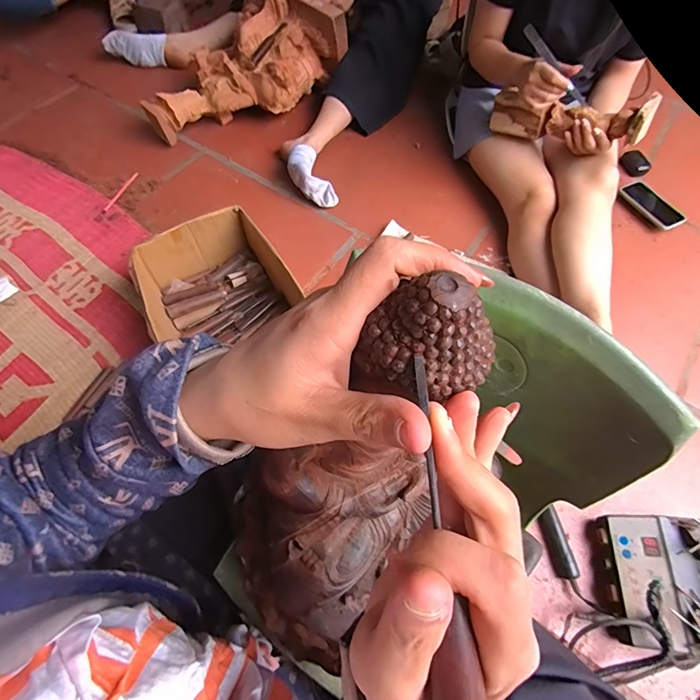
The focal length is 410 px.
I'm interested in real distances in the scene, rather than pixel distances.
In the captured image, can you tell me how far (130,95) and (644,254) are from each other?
58.73 inches

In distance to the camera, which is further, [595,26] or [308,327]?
[595,26]

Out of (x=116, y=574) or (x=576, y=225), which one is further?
(x=576, y=225)

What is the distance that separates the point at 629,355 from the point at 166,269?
2.575 feet

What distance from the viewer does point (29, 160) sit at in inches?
40.91

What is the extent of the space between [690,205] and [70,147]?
5.187 feet

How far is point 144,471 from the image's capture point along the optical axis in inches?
8.85

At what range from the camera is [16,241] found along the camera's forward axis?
925mm

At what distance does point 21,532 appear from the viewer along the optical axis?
24.0cm

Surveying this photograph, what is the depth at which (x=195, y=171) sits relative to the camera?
3.473ft

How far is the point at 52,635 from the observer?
8.34 inches

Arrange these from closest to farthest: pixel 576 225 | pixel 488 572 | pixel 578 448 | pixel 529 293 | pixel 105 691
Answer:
pixel 488 572 < pixel 105 691 < pixel 529 293 < pixel 578 448 < pixel 576 225

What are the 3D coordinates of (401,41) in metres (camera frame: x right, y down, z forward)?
(0.130, -0.784, 1.047)

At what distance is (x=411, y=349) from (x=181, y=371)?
0.11 metres

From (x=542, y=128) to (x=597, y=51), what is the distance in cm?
20.2

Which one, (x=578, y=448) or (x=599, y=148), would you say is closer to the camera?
(x=578, y=448)

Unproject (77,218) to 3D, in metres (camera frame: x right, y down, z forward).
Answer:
(-0.639, -0.309, 0.969)

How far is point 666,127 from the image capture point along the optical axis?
1.10m

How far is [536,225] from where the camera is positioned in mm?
867

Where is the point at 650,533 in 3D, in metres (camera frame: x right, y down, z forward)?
(0.451, 0.275, 0.620)

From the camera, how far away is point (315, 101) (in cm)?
113.6

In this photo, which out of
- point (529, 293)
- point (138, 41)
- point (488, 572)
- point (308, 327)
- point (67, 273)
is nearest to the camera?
point (488, 572)

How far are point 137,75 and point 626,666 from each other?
176.1 cm
